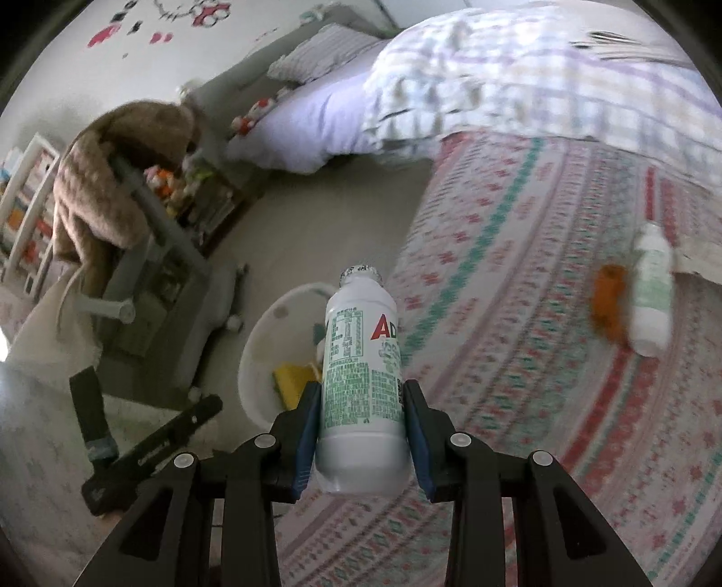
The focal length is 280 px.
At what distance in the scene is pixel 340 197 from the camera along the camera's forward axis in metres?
1.019

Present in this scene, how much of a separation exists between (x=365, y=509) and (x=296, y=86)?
5.859ft

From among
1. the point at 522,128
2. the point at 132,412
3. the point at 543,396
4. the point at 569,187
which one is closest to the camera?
the point at 543,396

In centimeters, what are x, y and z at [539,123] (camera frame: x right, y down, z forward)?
(21.5, -23.8, 22.7)

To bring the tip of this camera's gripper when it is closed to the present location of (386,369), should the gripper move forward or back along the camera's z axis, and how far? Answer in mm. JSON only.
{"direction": "back", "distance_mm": 19}

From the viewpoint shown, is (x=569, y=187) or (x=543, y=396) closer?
(x=543, y=396)

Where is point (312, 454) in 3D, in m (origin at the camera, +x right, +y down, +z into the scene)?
(-0.017, 0.046, 0.086)

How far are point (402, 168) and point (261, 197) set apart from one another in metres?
0.979

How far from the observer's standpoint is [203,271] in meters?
0.966

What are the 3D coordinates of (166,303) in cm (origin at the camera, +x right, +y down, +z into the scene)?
(-118.3, -8.6, 137.1)

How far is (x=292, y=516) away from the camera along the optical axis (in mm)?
205

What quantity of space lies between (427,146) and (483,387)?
1.619 feet

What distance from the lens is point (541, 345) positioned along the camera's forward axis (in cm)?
18.1

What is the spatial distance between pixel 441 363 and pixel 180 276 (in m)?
1.664

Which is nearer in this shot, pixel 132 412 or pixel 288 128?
pixel 132 412

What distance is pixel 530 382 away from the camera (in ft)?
0.569

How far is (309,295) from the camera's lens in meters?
0.363

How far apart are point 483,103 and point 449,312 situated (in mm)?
295

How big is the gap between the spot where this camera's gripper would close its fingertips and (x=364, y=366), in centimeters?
2.6

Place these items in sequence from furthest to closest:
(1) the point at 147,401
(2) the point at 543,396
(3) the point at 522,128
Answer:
(1) the point at 147,401
(3) the point at 522,128
(2) the point at 543,396

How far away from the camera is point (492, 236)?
9.63 inches

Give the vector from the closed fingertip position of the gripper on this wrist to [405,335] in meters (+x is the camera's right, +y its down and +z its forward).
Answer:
(0.036, -0.021, 0.114)

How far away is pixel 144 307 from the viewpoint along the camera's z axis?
1253mm

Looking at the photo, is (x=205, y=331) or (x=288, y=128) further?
(x=205, y=331)

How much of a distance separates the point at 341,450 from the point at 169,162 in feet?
3.484

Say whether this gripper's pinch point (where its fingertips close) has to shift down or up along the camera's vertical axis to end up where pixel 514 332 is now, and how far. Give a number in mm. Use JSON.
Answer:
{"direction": "up", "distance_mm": 25}

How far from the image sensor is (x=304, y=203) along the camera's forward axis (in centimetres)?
114.3
